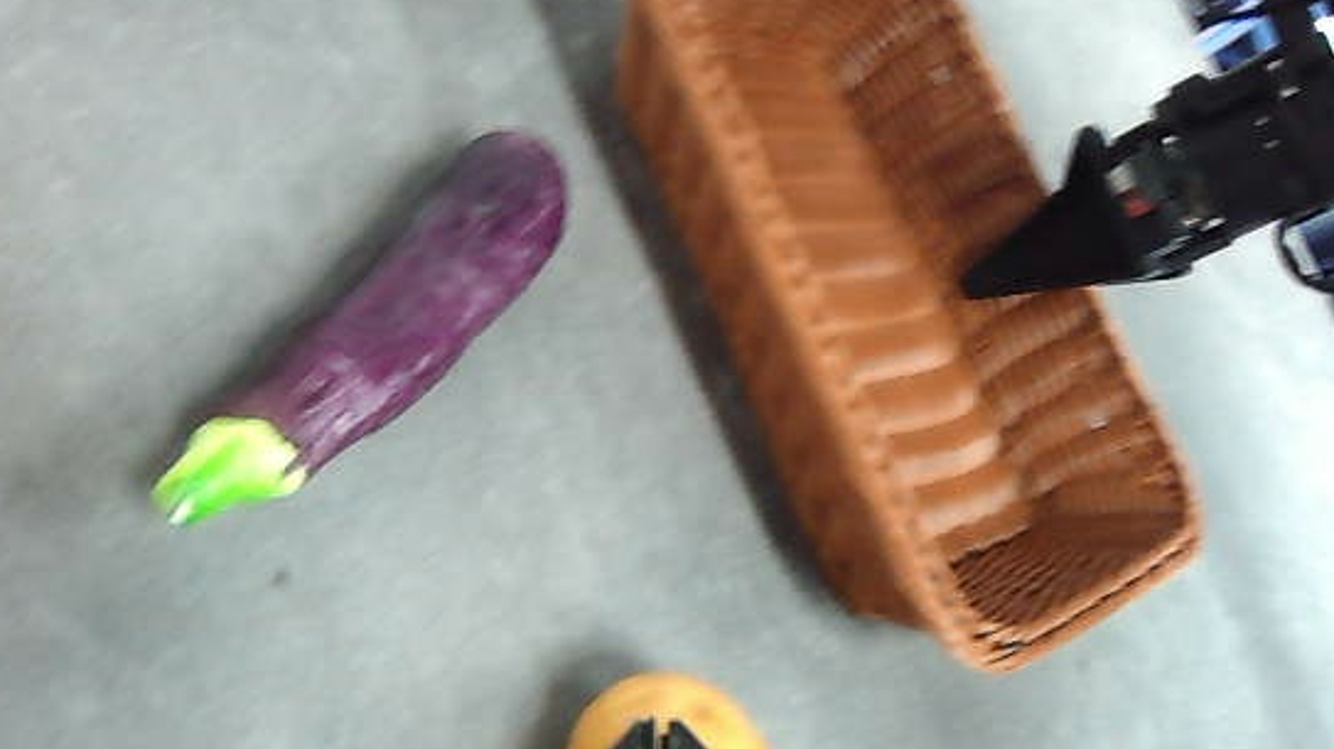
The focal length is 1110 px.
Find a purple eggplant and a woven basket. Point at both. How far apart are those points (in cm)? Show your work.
Purple eggplant: at (487, 227), depth ≈ 31.7 cm
Woven basket: at (979, 465), depth ≈ 46.8 cm
Difference across the image ≈ 19.2 cm
Depth difference = 46.8 - 31.7 = 15.1 cm
Straight-line distance = √(difference across the image² + depth difference²) = √(19.2² + 15.1²) = 24.4 cm
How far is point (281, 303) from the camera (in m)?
0.310
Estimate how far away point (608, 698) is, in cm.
30.0
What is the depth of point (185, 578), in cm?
26.9
